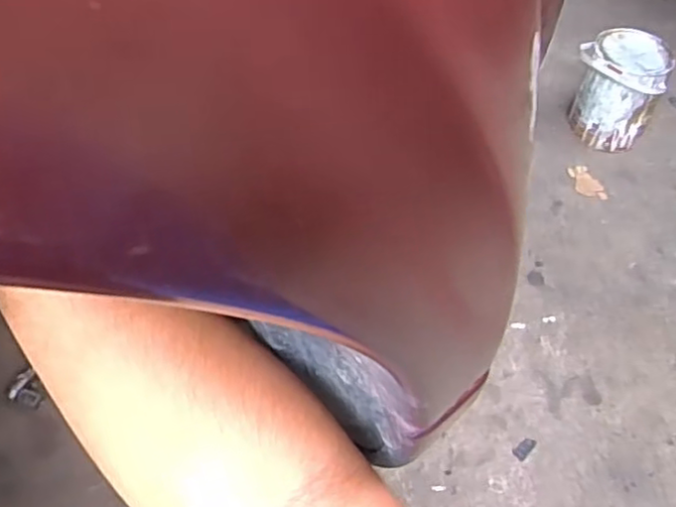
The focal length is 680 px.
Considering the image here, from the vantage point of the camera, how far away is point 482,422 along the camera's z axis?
0.991m

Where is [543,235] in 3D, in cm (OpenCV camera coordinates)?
(37.6, -3.3, 121.0)

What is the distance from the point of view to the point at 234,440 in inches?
12.25

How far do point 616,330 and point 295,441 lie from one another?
91.4 centimetres

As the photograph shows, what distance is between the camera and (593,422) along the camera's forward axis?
3.226ft

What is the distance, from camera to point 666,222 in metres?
1.217

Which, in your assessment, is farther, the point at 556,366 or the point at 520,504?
the point at 556,366

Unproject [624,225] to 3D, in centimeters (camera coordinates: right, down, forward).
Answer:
(53.1, -5.1, 121.5)

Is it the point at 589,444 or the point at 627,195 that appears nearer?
the point at 589,444

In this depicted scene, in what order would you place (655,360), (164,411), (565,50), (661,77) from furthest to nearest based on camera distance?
(565,50)
(661,77)
(655,360)
(164,411)

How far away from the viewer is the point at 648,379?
102.3cm

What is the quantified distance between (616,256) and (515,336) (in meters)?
0.260

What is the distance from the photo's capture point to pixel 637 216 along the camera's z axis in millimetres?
1226

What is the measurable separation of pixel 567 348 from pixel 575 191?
352mm

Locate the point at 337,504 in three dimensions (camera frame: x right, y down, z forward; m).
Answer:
(0.000, 0.111, 0.301)

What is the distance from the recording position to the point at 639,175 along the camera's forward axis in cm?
127.8

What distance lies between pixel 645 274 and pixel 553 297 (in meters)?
0.178

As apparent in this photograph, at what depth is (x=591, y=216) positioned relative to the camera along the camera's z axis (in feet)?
4.043

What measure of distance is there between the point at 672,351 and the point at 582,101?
1.837 ft

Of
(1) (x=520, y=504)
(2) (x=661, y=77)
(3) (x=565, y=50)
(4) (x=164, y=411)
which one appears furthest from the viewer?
(3) (x=565, y=50)

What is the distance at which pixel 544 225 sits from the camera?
47.93 inches

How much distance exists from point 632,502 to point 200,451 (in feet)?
2.650
